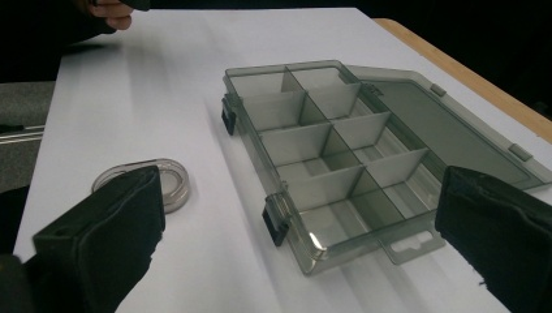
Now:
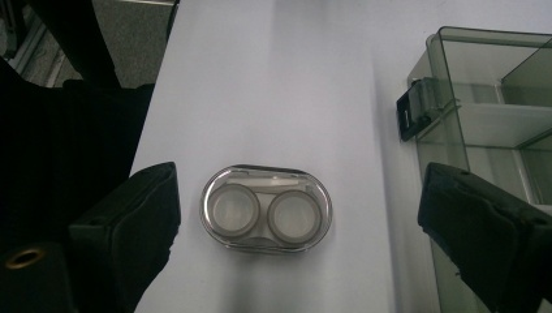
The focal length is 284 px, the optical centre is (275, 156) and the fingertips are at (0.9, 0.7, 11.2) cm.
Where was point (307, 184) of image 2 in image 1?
[168, 165]
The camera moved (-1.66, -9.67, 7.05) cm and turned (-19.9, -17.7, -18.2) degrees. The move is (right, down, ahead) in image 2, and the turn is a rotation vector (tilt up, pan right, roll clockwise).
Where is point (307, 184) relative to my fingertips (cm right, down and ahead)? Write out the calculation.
Match in image 1: (168, 165)
Lens distortion: small
Corrected for the turn = (168, 165) rotated by (19.9, 17.7, 18.2) degrees = (274, 46)
Parallax in y = 46 − 184 = -138 px
Pixels from centre = 46 − 156 = -110 px
Depth = (focal length × move down − pixels from centre × move ahead) / parallax = (284 × (-9.67) − (-110) × 7.05) / (-138) = (-2746.28 − (-775.5)) / (-138) = -1970.78 / (-138) = 14.3 cm
Right of the camera = (x − centre x) × depth / focal length = (307 − 275) × 14.3 / 284 = 1.6 cm
Down from the camera = (y − centre y) × depth / focal length = (184 − 156) × 14.3 / 284 = 1.4 cm
From the fingertips = (right, down, depth) − fingertips = (1.6, 1.4, 14.3) − (0.9, 0.7, 11.2) = (0.7, 0.7, 3.1) cm
Between the fingers? no
